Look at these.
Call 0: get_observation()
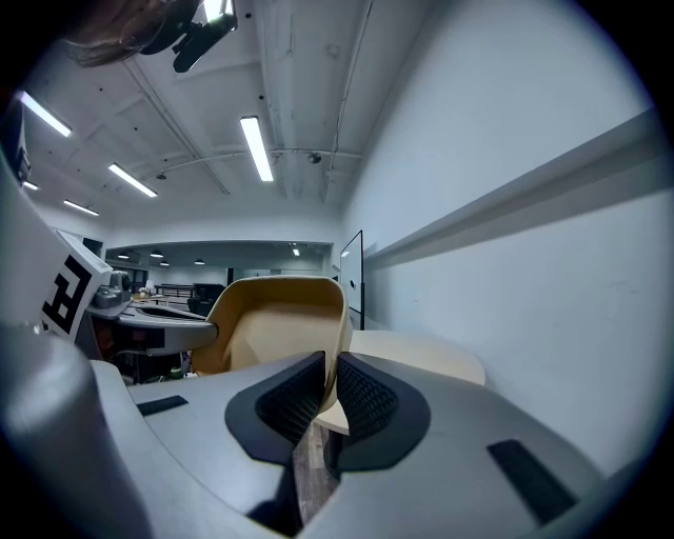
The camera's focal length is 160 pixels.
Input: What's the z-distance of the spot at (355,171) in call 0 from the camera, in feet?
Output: 8.1 ft
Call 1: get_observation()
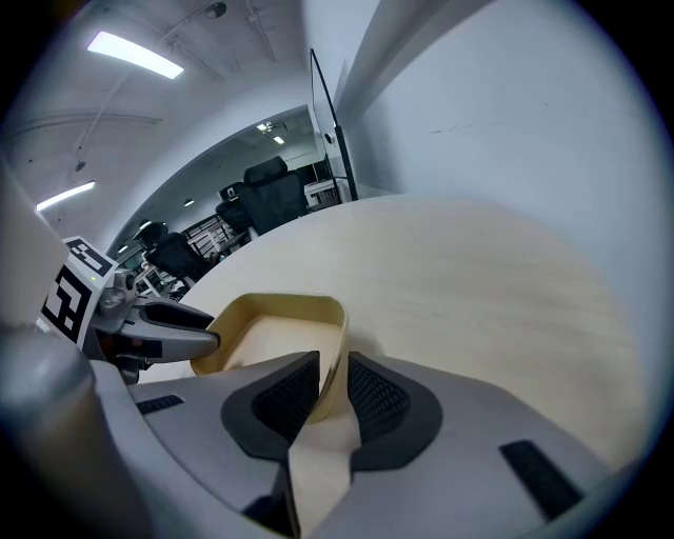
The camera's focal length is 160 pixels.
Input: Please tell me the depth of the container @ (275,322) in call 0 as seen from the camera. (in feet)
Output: 0.5 ft
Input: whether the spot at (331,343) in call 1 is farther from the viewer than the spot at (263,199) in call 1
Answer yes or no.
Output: no
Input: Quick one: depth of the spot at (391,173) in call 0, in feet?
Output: 4.4 ft
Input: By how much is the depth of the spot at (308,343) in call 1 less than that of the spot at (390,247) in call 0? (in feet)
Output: 4.4 ft
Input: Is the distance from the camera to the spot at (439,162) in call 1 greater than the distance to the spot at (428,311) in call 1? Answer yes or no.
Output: yes
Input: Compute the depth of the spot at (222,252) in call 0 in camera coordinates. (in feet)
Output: 15.3 ft
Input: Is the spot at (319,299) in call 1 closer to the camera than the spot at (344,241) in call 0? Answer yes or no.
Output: yes
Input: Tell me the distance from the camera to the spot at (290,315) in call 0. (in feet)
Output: 0.5 ft
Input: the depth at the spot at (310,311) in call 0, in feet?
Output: 0.5 ft
